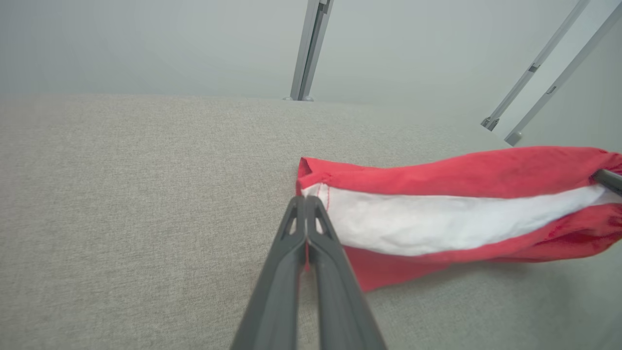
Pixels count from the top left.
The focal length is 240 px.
Need depth of the point at x=206, y=296 from the camera. Report lengths in centimeters. No need to be exact.
16 cm.
Need depth of the point at x=124, y=95 from the camera. Report lengths in centimeters. No need to be exact.
32 cm.
Need depth of the point at x=270, y=69 from the camera. Report lengths in centimeters. No need to be exact.
64 cm.
Need depth of the point at x=137, y=74 from the camera. Report lengths in centimeters. No need to be exact.
53 cm.
Need depth of the point at x=199, y=139 from the camera. Report lengths in centimeters. No need to be exact.
27 cm.
